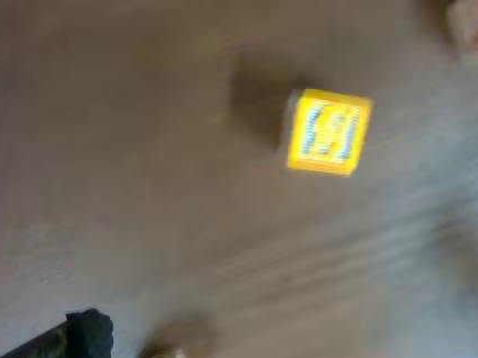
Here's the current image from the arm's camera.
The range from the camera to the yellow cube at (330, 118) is 15.1 centimeters.
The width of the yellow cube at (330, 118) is 3.2 centimeters.
